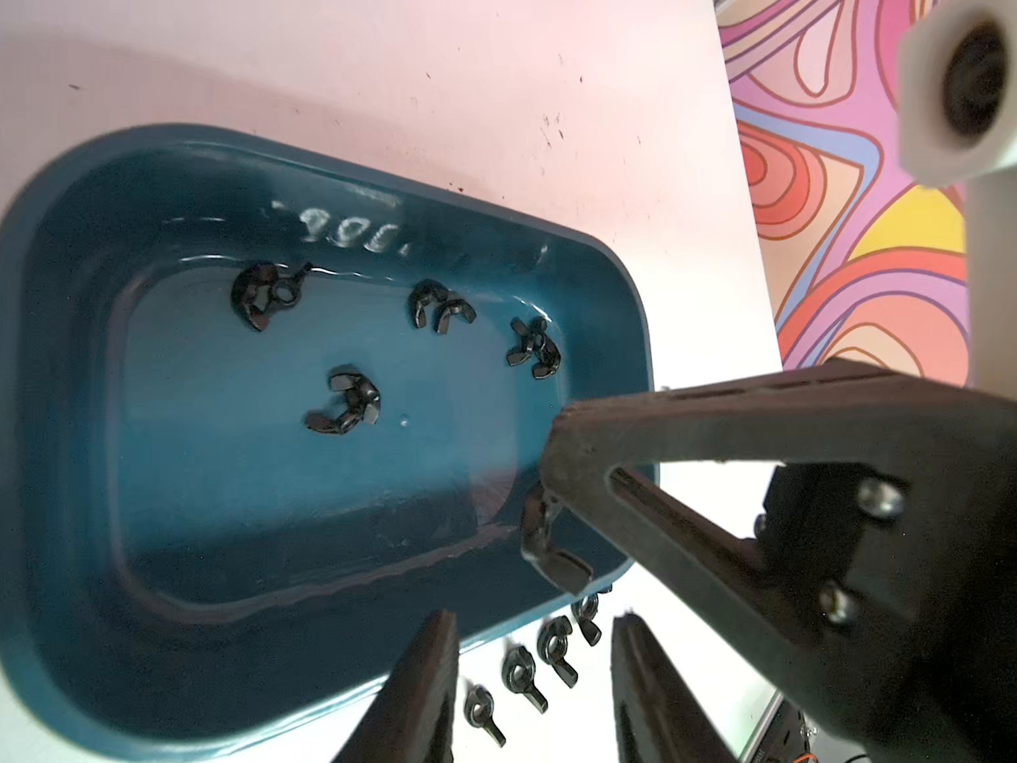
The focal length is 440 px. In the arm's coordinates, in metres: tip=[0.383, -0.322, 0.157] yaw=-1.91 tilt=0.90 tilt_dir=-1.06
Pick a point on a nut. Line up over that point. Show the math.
Nut: at (549, 545)
Going straight down, the gripper lands at: (338, 550)
Offset right in the image ≈ 0.014 m
Offset up in the image ≈ 0.015 m
Image right, in the arm's axes = (cos(yaw), sin(yaw)) = (cos(-1.91), sin(-1.91)) = (-0.333, -0.943)
Image up, in the arm's axes = (-sin(yaw), cos(yaw)) = (0.943, -0.333)
Move = offset right × image right + offset up × image up = 0.014 × (-0.333, -0.943) + 0.015 × (0.943, -0.333) = (0.009, -0.018) m
New position = tip + move = (0.383, -0.322) + (0.009, -0.018) = (0.392, -0.340) m
Length of the move = √(0.009² + (-0.018)²) = 0.02012 m
Lined up before moving (within 0.02 m)? 0.02012 ≥ 0.02, so no
